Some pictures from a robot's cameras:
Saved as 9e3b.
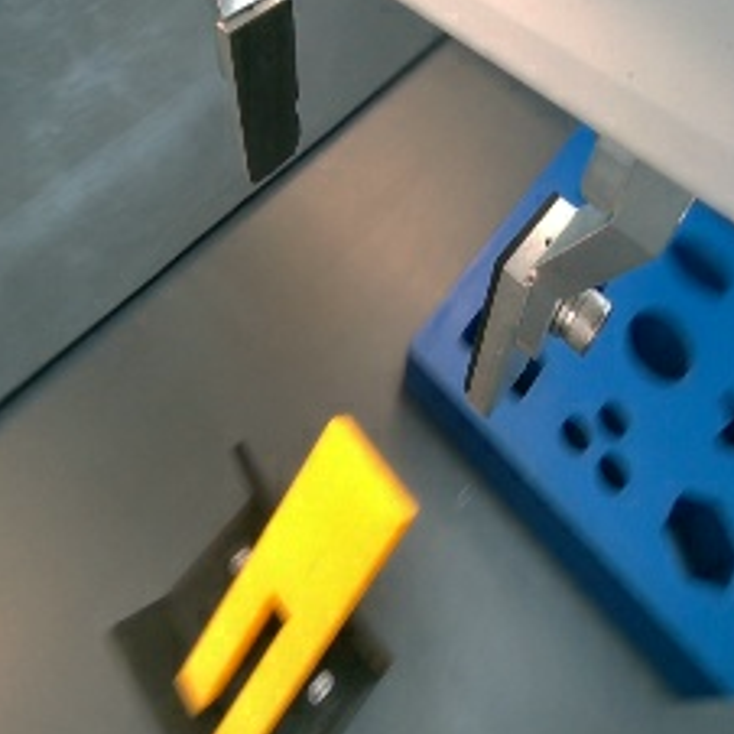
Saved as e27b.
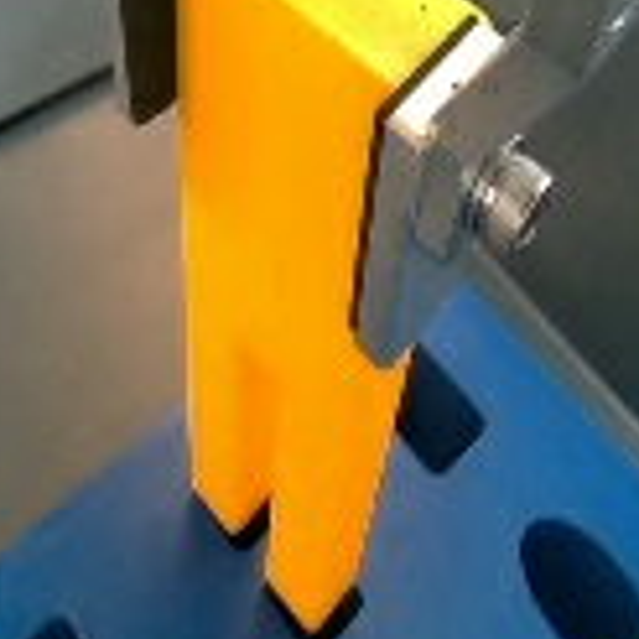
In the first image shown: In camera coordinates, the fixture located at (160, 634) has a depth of 29.7 cm.
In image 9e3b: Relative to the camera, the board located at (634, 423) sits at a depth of 32.7 cm.
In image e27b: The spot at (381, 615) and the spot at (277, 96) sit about 14.9 cm from each other.
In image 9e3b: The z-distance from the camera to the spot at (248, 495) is 34.8 cm.
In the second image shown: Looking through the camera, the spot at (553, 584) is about 28.8 cm away.
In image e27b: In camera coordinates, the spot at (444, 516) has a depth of 26.5 cm.
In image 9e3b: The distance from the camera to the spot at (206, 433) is 36.3 cm.
